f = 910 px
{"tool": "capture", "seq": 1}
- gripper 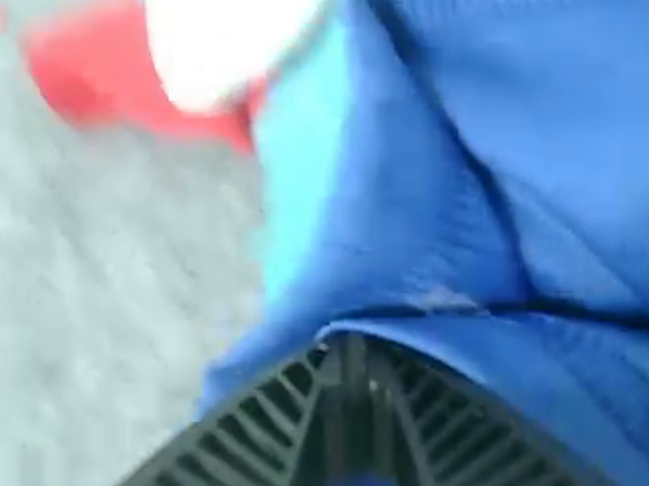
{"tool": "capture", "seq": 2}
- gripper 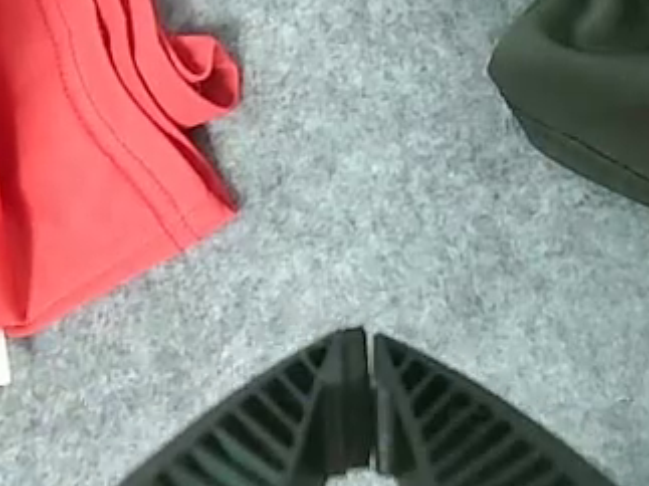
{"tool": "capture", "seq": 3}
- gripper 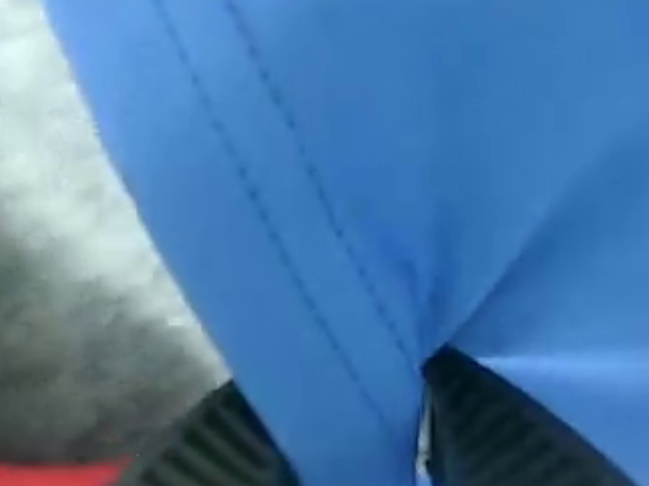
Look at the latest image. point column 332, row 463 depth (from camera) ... 12 cm
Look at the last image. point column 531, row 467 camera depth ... 10 cm
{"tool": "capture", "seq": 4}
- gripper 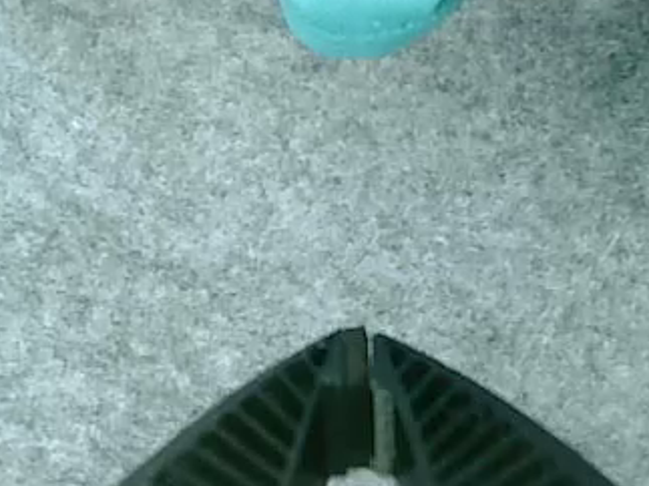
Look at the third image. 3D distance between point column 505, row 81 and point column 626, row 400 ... 6 cm
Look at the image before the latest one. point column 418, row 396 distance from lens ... 12 cm
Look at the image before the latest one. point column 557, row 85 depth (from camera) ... 13 cm
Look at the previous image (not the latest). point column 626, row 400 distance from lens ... 14 cm
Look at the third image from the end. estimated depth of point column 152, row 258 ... 26 cm
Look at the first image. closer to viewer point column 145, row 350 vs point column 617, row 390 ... point column 617, row 390
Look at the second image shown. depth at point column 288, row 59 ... 25 cm
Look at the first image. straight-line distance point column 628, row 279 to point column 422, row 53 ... 4 cm
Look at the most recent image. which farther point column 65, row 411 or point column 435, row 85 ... point column 65, row 411
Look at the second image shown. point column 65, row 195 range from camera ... 26 cm
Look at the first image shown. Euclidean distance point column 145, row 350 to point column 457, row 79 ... 11 cm
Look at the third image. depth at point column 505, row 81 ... 13 cm
